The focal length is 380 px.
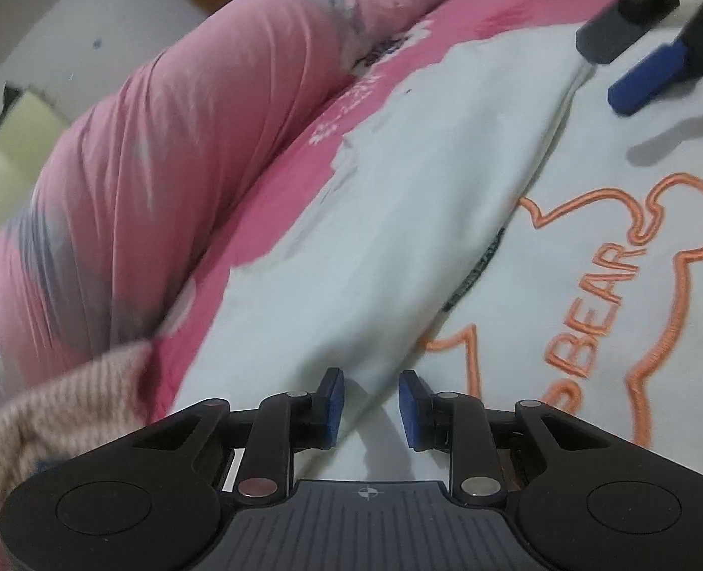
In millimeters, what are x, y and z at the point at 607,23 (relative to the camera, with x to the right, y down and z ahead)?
(88, -93, 86)

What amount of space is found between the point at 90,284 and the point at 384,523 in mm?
494

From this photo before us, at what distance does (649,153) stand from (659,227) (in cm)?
4.6

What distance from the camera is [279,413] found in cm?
9.1

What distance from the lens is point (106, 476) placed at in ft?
0.183

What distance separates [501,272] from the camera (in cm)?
15.1

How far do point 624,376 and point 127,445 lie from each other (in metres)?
0.134

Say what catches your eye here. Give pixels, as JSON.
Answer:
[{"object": "white sweatshirt", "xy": [695, 341]}]

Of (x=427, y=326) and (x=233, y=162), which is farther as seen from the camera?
(x=233, y=162)

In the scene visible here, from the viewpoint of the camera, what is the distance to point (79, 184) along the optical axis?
386 millimetres

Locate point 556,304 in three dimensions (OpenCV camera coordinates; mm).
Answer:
(74, 7, 123)

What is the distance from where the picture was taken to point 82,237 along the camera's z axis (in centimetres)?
39.1

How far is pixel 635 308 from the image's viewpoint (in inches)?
3.86

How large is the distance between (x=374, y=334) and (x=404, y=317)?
0.015m

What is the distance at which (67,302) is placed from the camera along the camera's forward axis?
1.260 ft

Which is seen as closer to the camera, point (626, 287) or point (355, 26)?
point (626, 287)

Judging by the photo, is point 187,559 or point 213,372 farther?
point 213,372

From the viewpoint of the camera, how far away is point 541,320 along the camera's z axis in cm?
12.4
